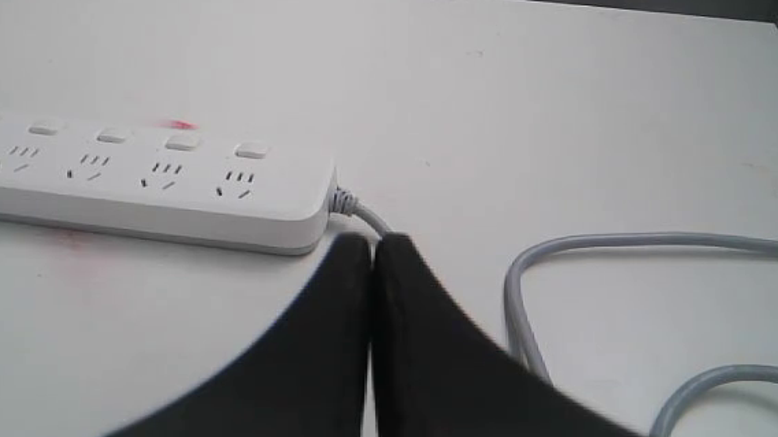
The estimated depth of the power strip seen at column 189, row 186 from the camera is 37.7 cm.
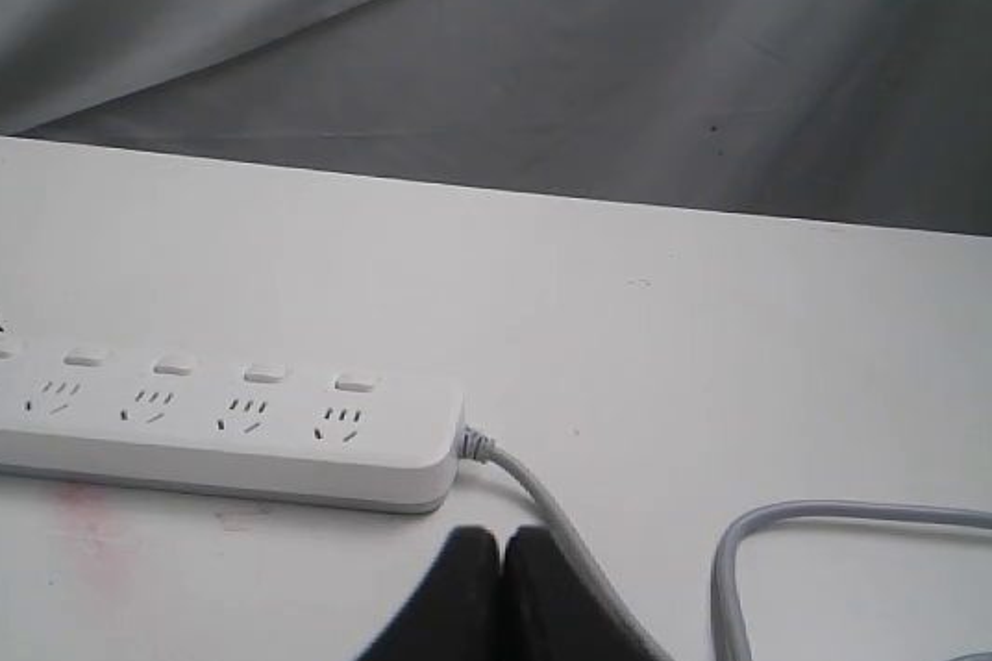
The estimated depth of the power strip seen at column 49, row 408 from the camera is 39.6 cm.
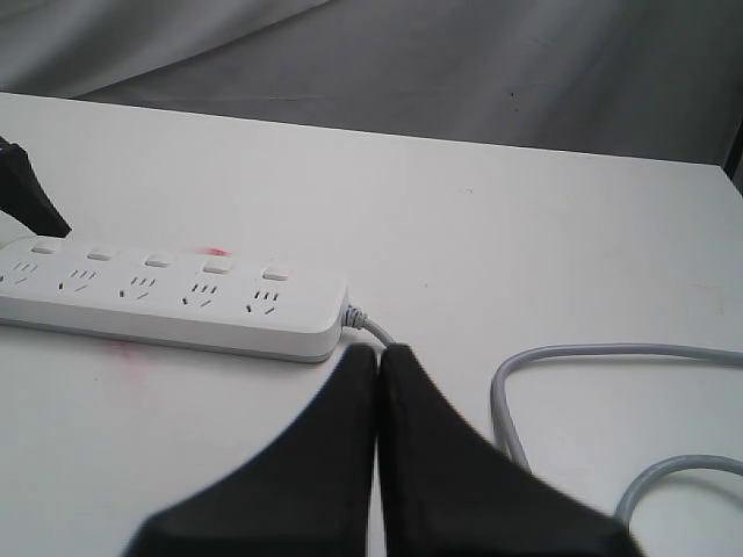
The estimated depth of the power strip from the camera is 37.8 cm.
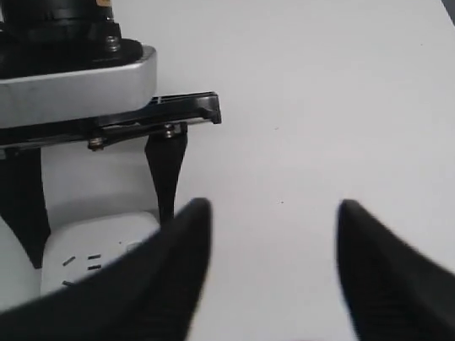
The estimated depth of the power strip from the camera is 26.4 cm.
